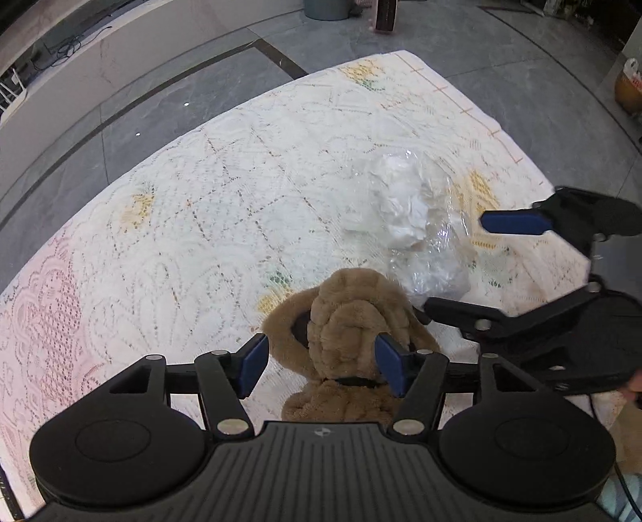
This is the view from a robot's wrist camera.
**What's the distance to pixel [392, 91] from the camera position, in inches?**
Approximately 12.4 inches

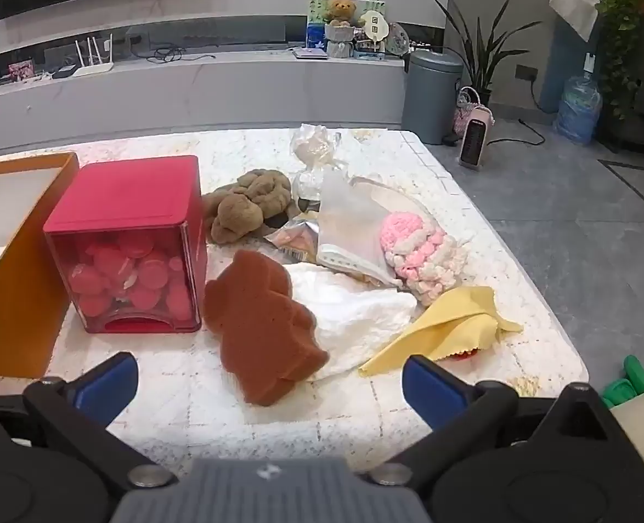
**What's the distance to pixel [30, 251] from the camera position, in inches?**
Approximately 10.8 inches

